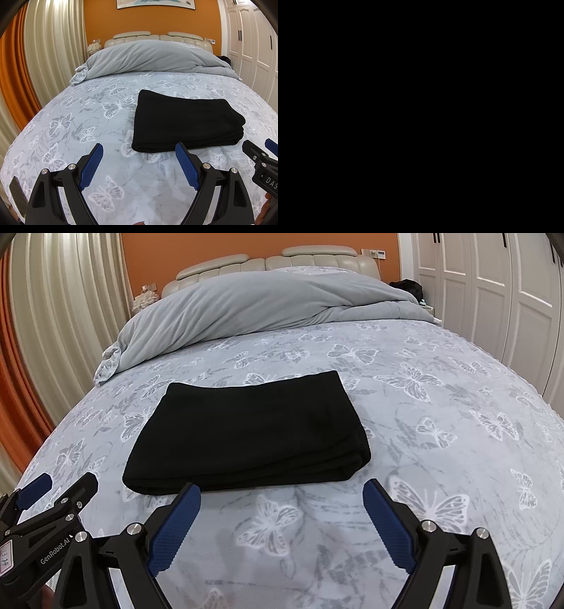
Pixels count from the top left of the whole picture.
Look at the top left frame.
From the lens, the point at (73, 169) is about 66 millimetres away.
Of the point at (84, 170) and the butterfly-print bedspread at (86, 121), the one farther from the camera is the butterfly-print bedspread at (86, 121).
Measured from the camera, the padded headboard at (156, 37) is 1361 millimetres away.
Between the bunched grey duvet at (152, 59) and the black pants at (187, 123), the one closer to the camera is the black pants.
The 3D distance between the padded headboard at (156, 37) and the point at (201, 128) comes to 1719 millimetres.
